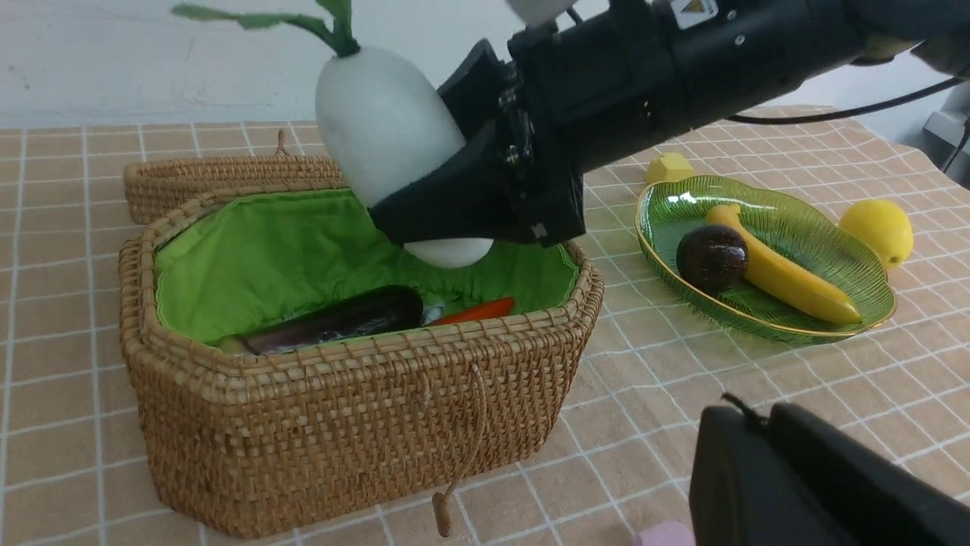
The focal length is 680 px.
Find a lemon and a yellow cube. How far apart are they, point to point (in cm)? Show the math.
Lemon: at (876, 227), depth ≈ 70.5 cm
Yellow cube: at (670, 167), depth ≈ 76.5 cm
Offset in the image plane ≈ 20.7 cm
Depth offset = 76.5 - 70.5 = 6.0 cm
Total distance = √(offset in the image plane² + depth offset²) = √(20.7² + 6.0²) = 21.6 cm
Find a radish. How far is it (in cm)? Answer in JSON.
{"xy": [379, 129], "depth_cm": 32.1}
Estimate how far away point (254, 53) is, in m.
0.711
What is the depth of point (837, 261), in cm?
68.6
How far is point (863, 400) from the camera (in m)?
0.591
